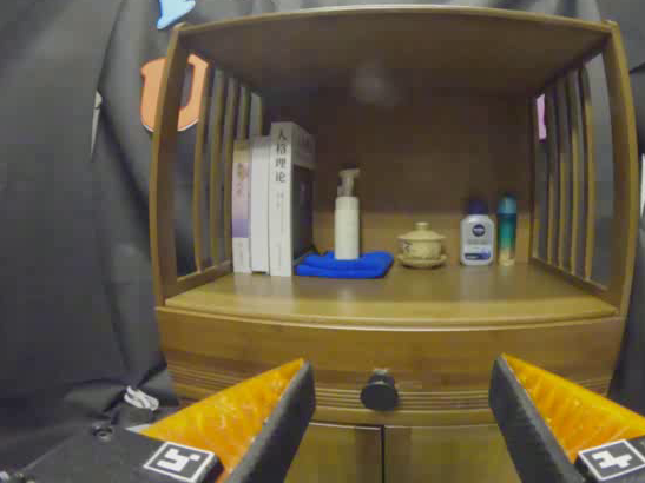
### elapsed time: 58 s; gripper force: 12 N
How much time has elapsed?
58 s

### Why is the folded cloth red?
It isn't red; it's blue.

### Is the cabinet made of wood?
Yes, the cabinet looks wooden.

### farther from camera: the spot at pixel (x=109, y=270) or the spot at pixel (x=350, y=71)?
The spot at pixel (x=109, y=270)

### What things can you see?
Wooden cabinet, books, bottles, lidded cup, blue cloth, orange gripper fingers

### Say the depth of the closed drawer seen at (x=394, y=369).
37.1 centimetres

